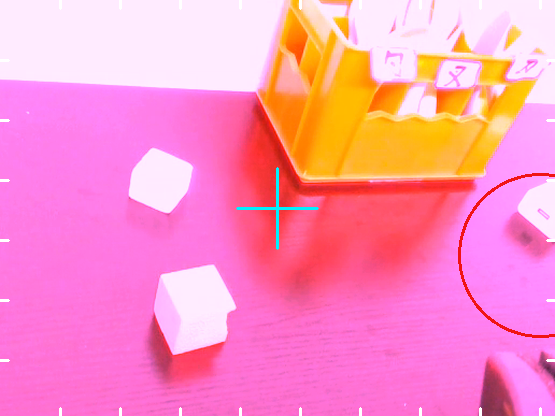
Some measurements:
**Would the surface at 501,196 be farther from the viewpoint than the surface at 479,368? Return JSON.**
{"answer": true}

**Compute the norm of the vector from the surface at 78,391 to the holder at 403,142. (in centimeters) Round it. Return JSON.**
{"answer_cm": 35}

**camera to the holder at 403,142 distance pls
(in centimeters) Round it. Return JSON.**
{"answer_cm": 58}

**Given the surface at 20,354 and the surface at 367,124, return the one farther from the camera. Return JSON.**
{"answer": "surface at 367,124"}

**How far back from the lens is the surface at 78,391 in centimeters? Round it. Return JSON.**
{"answer_cm": 38}

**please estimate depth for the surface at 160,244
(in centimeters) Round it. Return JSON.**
{"answer_cm": 48}

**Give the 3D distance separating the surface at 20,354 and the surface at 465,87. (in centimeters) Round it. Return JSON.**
{"answer_cm": 39}

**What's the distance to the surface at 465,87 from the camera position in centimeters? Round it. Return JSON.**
{"answer_cm": 53}

